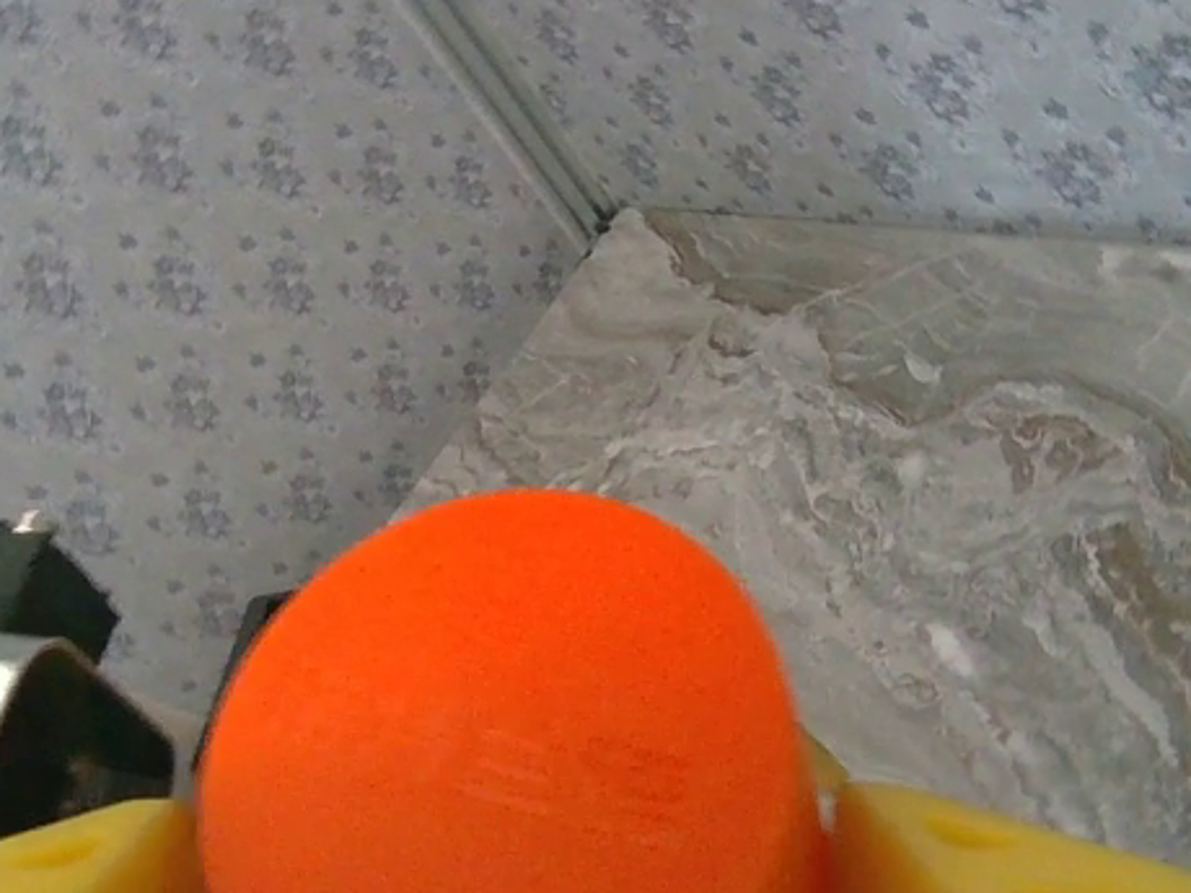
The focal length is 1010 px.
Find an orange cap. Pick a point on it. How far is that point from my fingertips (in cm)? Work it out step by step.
Where the fingertips would meet: pixel (509, 842), depth ≈ 9.3 cm
Orange cap: pixel (508, 801), depth ≈ 7.3 cm
Forward = object depth - fingertip depth = 7.3 - 9.3 = -2.0 cm
Right of the fingertips ≈ 0.0 cm
Down from the fingertips ≈ -1.1 cm
Distance = √(forward² + right² + down²) = √((-2.0)² + 0.0² + (-1.1)²) = 2.3 cm
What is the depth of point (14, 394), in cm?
67.7
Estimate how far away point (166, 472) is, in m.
0.75
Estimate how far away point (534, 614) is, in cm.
8.3
